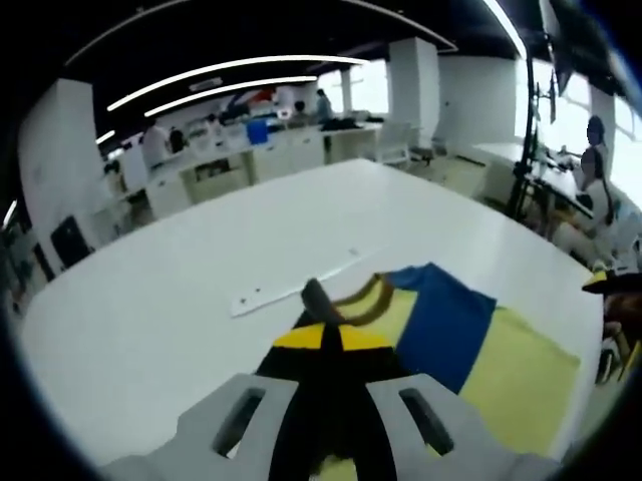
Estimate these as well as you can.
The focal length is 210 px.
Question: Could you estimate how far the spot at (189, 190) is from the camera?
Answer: 189.4 centimeters or so.

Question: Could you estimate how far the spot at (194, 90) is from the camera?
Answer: 390.4 centimeters or so.

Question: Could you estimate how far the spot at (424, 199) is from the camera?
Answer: 60.0 centimeters or so.

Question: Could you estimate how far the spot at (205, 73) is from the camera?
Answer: 340.5 centimeters or so.

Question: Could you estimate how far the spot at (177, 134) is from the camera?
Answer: 377.7 centimeters or so.

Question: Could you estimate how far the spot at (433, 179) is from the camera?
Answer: 278.5 centimeters or so.

